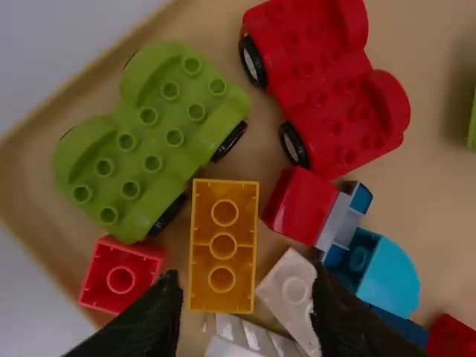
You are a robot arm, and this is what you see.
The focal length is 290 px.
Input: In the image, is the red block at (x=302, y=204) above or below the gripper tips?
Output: above
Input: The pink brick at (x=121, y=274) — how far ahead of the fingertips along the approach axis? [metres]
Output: around 0.038m
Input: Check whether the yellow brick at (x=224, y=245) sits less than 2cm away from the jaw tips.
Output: no
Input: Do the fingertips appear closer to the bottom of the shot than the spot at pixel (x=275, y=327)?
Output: no
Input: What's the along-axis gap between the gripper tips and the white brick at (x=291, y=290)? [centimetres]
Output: around 3.7cm
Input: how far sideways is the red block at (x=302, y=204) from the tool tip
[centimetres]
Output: right by 2.8cm
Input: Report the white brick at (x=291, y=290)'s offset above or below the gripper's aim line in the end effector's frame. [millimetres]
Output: down by 41mm
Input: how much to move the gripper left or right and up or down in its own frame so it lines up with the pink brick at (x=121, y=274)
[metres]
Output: left by 0.061m, down by 0.032m
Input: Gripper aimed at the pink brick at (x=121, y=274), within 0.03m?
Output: no
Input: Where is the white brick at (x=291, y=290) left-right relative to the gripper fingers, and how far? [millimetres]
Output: right by 23mm
